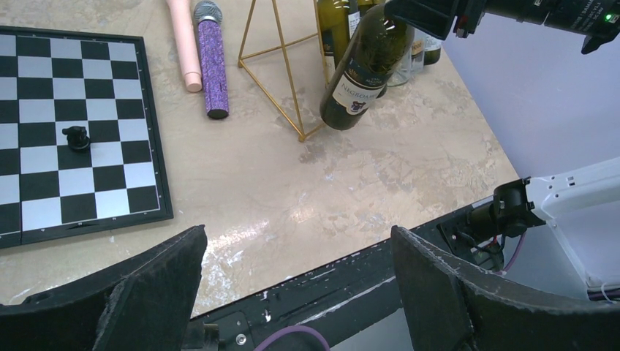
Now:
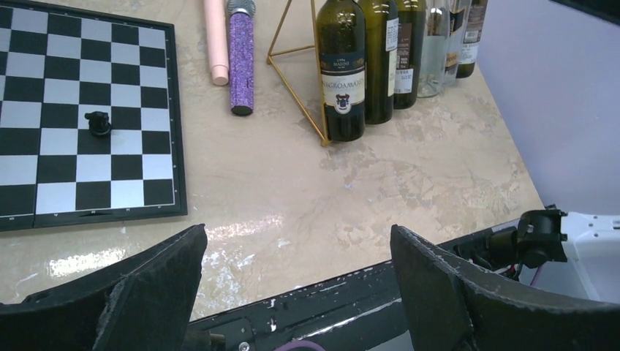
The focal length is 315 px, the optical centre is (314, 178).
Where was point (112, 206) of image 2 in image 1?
[98, 217]
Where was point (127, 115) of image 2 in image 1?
[105, 128]
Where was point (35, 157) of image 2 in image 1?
[16, 176]
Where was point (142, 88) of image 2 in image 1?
[118, 101]
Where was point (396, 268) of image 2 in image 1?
on the gripper
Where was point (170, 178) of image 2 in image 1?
[153, 184]
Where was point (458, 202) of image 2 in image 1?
[437, 182]
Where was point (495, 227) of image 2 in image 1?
[475, 203]
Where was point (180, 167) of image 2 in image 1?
[163, 173]
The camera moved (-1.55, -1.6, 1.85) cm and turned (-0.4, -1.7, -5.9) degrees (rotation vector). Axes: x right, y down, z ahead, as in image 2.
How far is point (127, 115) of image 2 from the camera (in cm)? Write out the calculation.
In image 1: (105, 128)
Lens distortion: small
Corrected for the turn = (105, 128) rotated by (0.4, 1.7, 5.9) degrees = (124, 106)
Disparity in y = 106 - 115 = -9 px, too small to triangulate
Depth ≈ 42.1 cm
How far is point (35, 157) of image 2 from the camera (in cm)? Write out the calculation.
In image 1: (16, 176)
Lens distortion: small
Corrected for the turn = (16, 176) rotated by (0.4, 1.7, 5.9) degrees = (35, 145)
Disparity in y = 145 - 157 = -12 px
Pixels from centre = 145 - 178 = -33 px
Depth = (focal length × move down - pixels from centre × move ahead) / disparity = (315 × (-1.6) - (-33) × 1.85) / (-12) = (-504 - (-61.05)) / (-12) = -442.95 / (-12) = 36.9 cm
